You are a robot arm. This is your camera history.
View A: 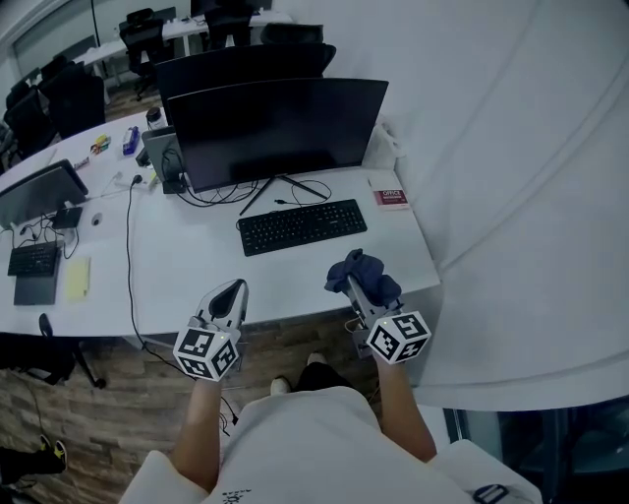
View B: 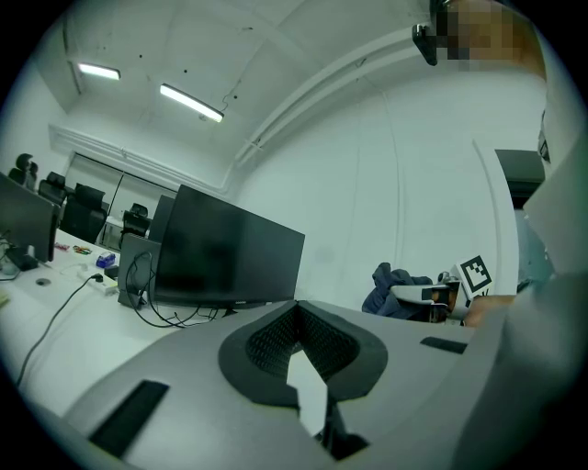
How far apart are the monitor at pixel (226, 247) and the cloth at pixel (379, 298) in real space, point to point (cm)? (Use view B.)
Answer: 47.2 cm.
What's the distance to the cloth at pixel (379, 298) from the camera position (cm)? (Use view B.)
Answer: 22.2 cm.
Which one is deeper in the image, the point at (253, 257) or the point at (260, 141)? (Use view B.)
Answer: The point at (260, 141).
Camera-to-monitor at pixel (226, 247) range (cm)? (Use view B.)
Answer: 45.9 cm.
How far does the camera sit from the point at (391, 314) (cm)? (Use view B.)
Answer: 18.3 cm.
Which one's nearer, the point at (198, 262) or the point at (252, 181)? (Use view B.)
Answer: The point at (198, 262).
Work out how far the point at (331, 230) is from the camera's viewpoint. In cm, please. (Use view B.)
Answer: 96.7 cm.
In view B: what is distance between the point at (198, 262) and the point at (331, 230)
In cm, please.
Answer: 81.7 cm.
